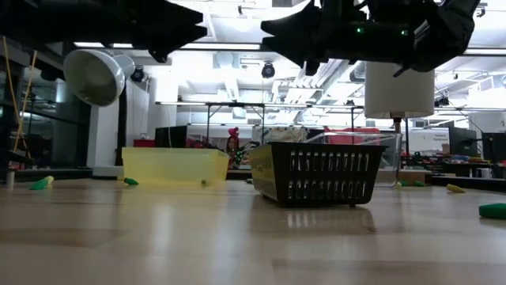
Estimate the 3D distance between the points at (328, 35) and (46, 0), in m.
0.36
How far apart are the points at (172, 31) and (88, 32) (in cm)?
10.8
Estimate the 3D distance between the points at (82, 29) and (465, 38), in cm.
50.3
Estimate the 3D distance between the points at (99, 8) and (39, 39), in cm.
8.8
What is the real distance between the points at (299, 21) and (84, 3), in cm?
28.0
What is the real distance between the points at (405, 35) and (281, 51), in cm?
17.5
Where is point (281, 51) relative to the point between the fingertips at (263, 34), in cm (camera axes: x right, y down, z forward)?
2.9, 1.9, 1.8
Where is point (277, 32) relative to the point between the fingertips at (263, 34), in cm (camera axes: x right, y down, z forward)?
1.9, 1.2, -3.4
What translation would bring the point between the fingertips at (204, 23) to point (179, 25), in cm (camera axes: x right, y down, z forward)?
-2.8, 1.5, -2.7
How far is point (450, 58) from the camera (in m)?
0.35
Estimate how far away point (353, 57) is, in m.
0.38
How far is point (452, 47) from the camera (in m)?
0.34
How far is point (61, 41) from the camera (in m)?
0.36
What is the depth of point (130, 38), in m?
0.35
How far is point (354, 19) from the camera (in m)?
0.36
